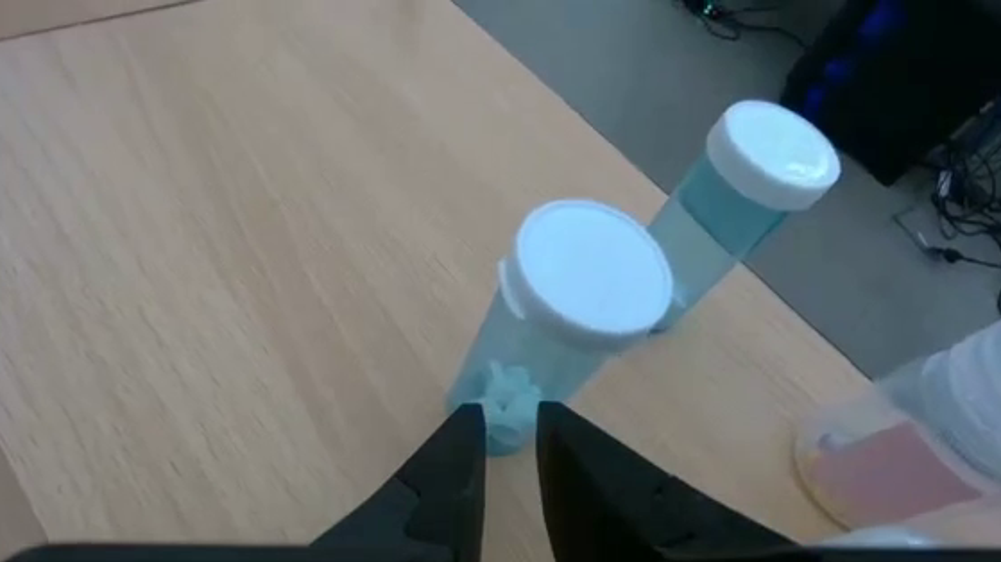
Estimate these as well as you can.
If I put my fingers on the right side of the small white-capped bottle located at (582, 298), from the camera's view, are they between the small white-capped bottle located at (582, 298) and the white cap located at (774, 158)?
yes
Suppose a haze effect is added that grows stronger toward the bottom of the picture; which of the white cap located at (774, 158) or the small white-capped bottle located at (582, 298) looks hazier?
the small white-capped bottle
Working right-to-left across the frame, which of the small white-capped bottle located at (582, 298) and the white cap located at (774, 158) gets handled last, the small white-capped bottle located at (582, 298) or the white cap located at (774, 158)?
the small white-capped bottle
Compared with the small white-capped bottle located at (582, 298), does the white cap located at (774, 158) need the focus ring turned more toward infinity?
yes
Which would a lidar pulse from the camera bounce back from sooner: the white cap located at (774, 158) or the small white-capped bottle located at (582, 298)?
the small white-capped bottle
